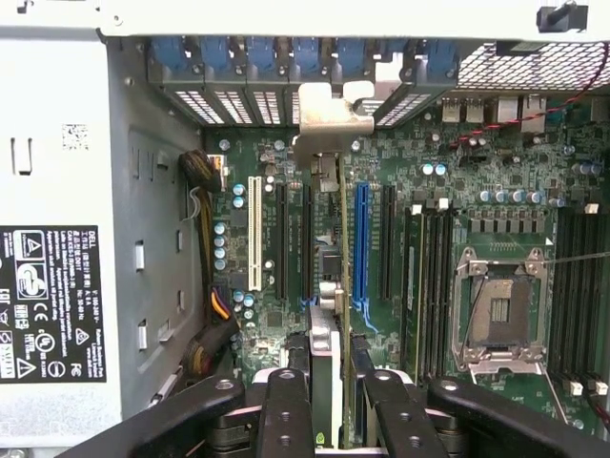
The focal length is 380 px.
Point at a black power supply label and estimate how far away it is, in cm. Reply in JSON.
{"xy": [51, 323], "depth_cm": 14.9}
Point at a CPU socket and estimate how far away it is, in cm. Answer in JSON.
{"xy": [498, 293], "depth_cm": 30.0}
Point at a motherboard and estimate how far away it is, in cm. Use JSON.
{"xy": [464, 212], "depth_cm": 29.5}
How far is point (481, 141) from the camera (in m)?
0.28
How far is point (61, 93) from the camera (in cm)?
14.1
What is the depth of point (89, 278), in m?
0.15
